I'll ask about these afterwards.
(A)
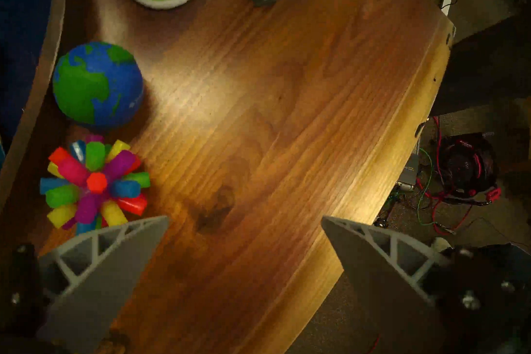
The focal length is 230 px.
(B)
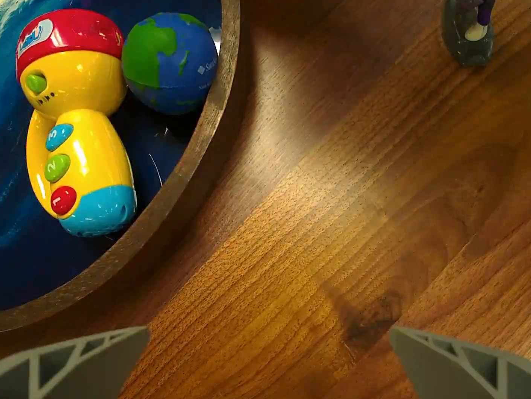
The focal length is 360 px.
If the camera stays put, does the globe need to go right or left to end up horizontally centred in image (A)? Right
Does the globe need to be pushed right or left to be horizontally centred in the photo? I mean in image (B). Right
